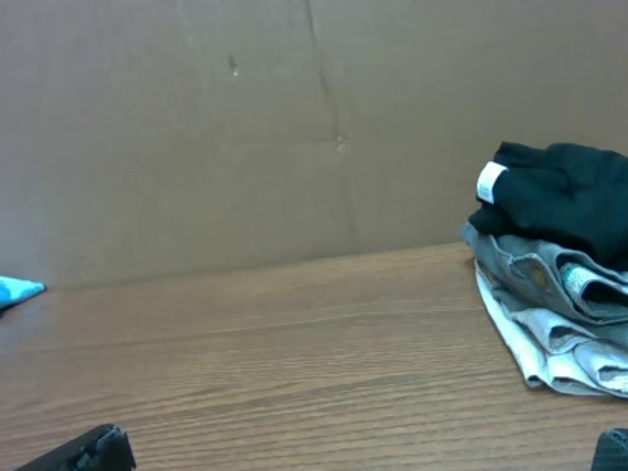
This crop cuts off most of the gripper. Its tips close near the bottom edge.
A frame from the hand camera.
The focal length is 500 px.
The sideways correction needed to align the end effector with the black garment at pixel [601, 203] is 179 millimeters to the right.
The along-axis distance from the fingertips to the black garment works out to 289 millimeters.
